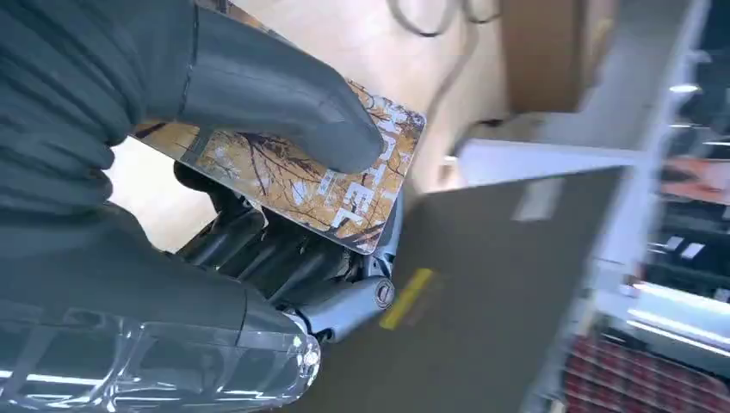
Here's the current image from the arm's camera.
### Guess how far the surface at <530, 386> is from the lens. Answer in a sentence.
The camera sees the surface at <530, 386> at a depth of 21.1 centimetres.

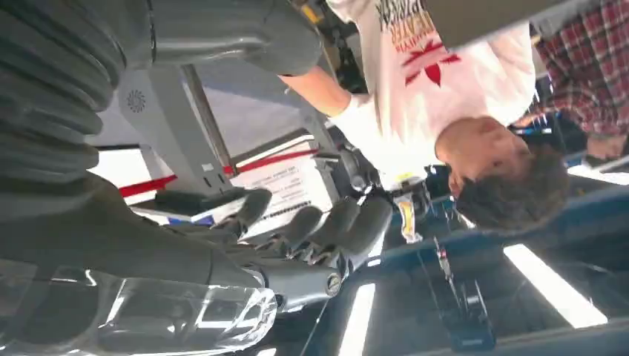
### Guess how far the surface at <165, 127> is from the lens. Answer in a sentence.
The camera sees the surface at <165, 127> at a depth of 120.2 centimetres.

